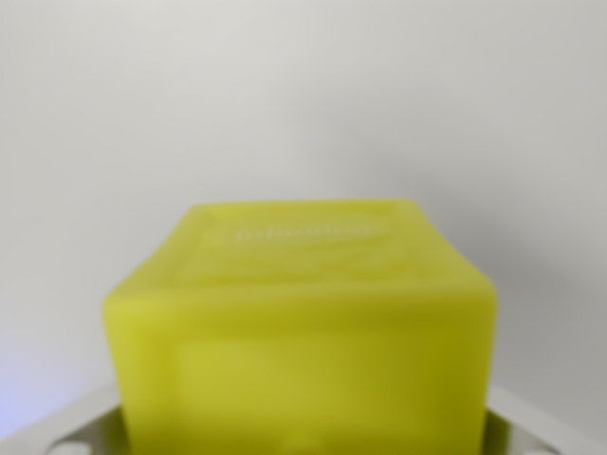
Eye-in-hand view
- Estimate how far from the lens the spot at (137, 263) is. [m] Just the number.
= 0.383
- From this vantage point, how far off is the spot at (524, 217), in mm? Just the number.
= 375
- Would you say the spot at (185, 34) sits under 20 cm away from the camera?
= No.
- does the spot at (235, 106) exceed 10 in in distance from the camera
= Yes.
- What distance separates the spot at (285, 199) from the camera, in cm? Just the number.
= 37.0
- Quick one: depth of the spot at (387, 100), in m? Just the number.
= 0.351
